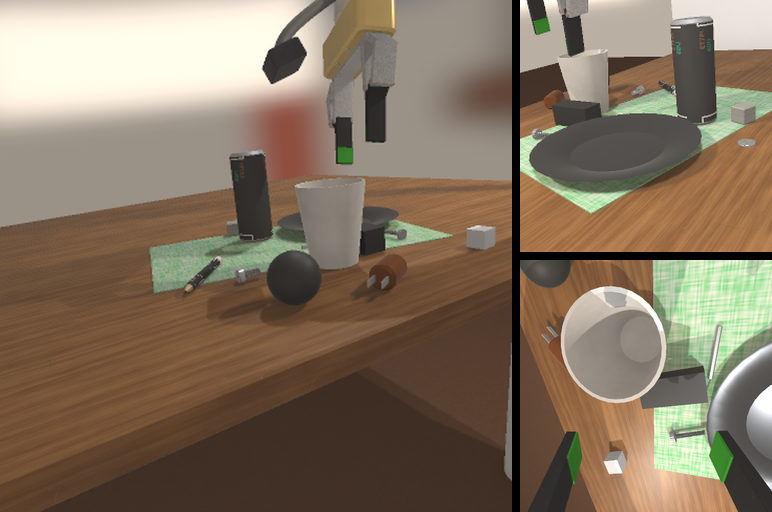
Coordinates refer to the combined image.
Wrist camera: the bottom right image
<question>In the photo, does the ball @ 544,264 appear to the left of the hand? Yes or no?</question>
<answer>Yes.</answer>
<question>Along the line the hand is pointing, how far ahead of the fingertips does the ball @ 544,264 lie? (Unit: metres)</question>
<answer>0.13</answer>
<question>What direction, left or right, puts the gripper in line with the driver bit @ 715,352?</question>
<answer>right</answer>
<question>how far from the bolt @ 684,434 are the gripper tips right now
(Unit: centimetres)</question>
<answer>13</answer>
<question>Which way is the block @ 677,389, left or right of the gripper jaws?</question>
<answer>right</answer>
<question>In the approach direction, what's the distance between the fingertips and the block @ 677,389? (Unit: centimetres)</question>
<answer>8</answer>
